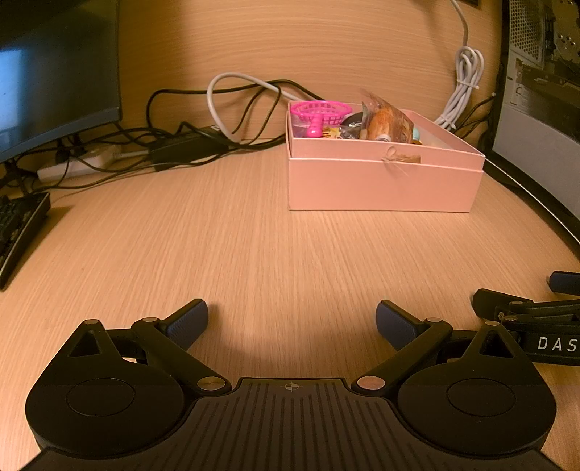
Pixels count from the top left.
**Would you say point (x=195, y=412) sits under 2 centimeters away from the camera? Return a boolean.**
false

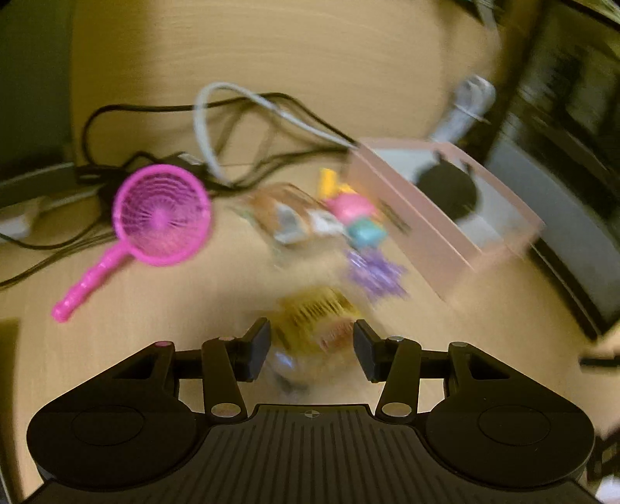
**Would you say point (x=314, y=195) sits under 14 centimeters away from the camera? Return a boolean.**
false

